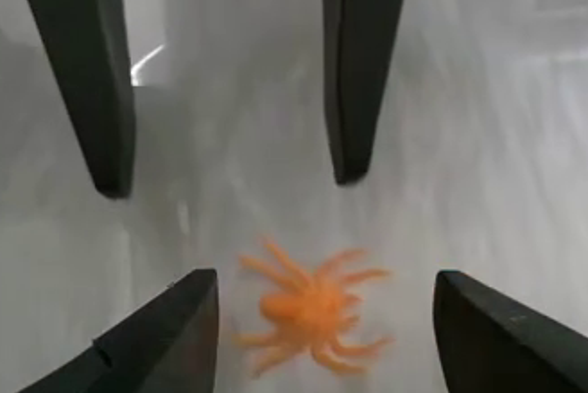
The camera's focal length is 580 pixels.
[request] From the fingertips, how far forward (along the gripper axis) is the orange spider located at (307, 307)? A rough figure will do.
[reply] 1 centimetre
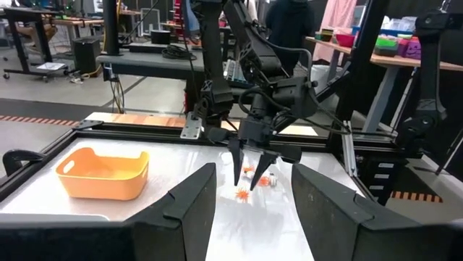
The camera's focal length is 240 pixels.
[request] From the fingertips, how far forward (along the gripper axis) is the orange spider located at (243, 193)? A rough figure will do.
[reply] 33 centimetres
